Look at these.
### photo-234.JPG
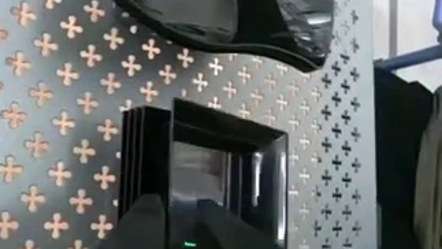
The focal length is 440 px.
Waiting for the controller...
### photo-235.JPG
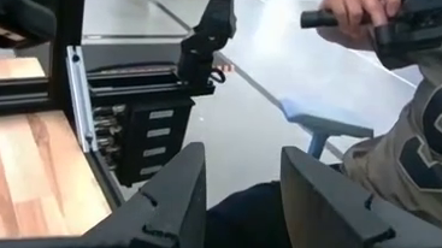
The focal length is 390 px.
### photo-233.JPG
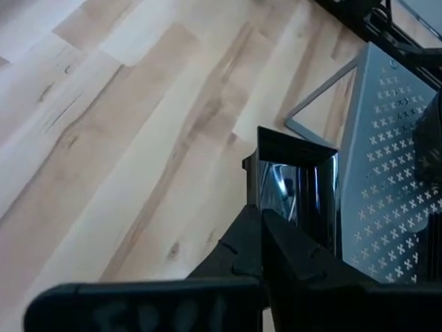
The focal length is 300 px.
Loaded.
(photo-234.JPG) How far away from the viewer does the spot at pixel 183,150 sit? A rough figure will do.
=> About 15 centimeters.
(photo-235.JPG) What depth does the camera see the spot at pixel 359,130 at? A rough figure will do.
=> The depth is 91 centimeters.
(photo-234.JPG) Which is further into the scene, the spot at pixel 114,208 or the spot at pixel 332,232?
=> Looks like the spot at pixel 332,232.
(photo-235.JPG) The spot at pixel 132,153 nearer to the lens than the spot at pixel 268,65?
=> yes
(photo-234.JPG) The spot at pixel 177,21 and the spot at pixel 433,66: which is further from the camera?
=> It would be the spot at pixel 433,66.
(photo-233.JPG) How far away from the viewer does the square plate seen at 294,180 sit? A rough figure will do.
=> Maybe 13 centimeters.
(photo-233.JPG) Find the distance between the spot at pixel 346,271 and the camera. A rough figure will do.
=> Depth: 6 centimeters.
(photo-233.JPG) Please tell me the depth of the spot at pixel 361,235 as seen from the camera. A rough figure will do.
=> It's roughly 19 centimeters from the lens.
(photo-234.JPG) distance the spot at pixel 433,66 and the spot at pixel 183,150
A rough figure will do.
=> About 104 centimeters, straight-line.
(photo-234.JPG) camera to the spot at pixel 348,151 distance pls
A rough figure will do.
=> About 25 centimeters.
